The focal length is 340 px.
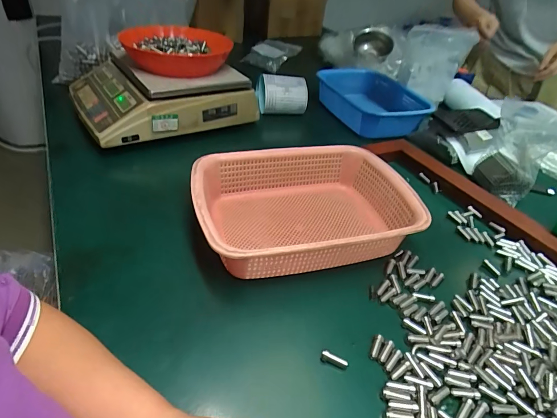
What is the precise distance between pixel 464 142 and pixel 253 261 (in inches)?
23.48

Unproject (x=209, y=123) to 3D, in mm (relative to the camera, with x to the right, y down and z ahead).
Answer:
(-137, -169, 685)

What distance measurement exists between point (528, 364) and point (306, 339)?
238 mm

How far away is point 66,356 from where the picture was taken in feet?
0.877

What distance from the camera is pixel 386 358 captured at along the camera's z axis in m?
0.361

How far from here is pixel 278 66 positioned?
45.09 inches

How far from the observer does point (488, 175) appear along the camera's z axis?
0.657 m

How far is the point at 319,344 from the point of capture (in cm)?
36.8

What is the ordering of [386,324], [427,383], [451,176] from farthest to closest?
[451,176], [386,324], [427,383]

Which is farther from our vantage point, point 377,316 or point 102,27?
point 102,27

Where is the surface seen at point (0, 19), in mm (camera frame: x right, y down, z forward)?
(-1164, -796, 1442)

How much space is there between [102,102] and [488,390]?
2.402ft

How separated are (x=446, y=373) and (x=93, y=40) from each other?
936mm

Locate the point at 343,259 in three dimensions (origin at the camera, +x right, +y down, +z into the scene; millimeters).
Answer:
(84, 66, 443)

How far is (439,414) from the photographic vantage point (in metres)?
0.322

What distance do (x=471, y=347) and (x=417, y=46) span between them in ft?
2.398

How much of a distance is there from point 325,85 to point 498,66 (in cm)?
62.5

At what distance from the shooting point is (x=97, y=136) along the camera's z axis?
0.583 meters

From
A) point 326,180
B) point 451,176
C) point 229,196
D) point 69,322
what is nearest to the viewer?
point 69,322

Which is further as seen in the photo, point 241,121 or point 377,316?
point 241,121

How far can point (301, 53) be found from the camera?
118.3cm

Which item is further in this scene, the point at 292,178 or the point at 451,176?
the point at 451,176

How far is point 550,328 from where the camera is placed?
409 millimetres
